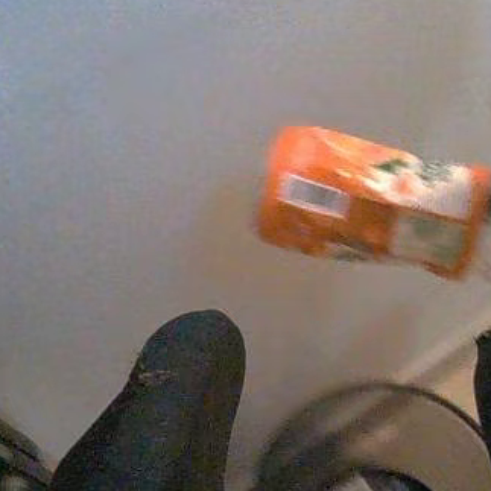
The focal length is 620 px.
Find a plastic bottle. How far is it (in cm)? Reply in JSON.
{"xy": [350, 198], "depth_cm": 24.7}
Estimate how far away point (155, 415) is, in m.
0.07
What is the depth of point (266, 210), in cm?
26.1
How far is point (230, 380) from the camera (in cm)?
9.5
